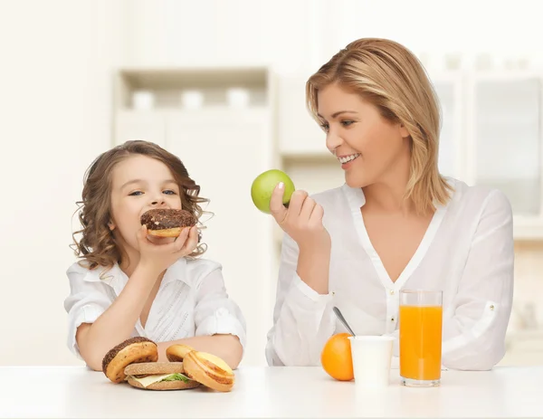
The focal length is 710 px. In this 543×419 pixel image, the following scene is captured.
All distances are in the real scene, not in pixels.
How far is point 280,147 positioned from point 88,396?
2.98 meters

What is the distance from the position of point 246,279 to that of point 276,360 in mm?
2204

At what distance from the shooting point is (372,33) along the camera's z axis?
4.16 m

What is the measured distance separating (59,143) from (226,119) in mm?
1038

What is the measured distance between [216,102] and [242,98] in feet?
1.14

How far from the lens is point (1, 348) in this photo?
2.62 m

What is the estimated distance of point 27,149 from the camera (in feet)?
9.23

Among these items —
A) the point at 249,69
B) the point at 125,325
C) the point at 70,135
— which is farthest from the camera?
the point at 249,69

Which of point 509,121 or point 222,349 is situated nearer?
point 222,349

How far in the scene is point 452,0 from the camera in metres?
4.12

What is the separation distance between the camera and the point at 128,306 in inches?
56.7

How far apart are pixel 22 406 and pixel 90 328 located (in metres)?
0.46

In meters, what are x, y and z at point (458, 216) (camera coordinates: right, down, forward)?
(0.45, 0.02, 1.72)

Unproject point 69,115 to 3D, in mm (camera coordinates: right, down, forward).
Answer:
(-936, -436, 3289)

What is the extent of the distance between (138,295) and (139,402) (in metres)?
0.47

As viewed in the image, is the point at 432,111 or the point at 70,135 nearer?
the point at 432,111

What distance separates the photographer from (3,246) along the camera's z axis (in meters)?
2.59

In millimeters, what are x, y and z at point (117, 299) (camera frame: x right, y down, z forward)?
(-317, 184, 1458)

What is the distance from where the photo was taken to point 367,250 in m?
1.75

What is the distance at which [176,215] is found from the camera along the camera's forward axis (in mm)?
1458

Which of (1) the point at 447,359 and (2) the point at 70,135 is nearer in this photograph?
(1) the point at 447,359

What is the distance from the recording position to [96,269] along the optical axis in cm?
163

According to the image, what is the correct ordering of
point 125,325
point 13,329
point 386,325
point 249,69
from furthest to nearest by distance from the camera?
1. point 249,69
2. point 13,329
3. point 386,325
4. point 125,325
